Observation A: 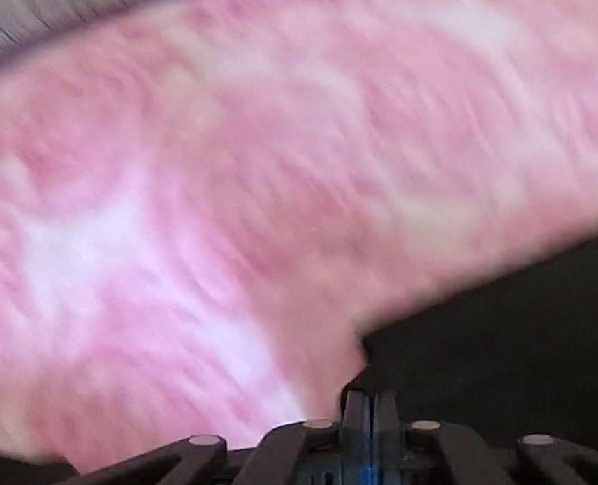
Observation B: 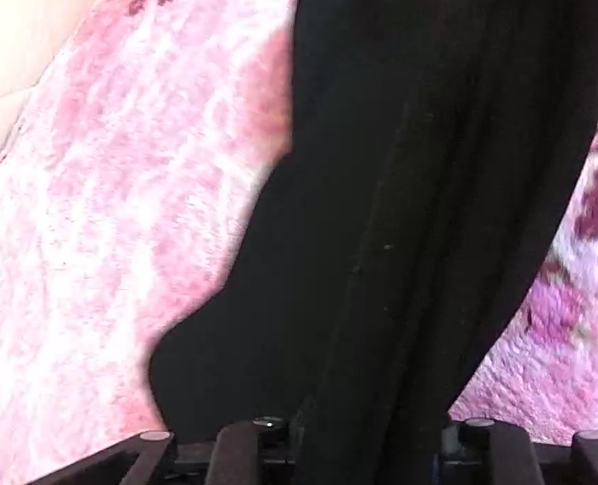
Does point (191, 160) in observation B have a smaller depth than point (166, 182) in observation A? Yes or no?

No

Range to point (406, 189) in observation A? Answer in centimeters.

About 25.5 cm

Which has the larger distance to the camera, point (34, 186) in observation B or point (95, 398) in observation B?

Point (34, 186) in observation B

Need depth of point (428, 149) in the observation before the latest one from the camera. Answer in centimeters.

About 26.3 cm

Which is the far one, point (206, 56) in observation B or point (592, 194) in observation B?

Point (206, 56) in observation B

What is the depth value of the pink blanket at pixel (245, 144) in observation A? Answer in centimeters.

About 26.9 cm

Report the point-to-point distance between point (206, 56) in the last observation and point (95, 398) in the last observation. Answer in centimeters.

About 31.2 cm

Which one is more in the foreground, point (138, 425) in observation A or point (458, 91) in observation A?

Point (138, 425) in observation A

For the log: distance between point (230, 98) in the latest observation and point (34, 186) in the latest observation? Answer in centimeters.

About 36.3 cm

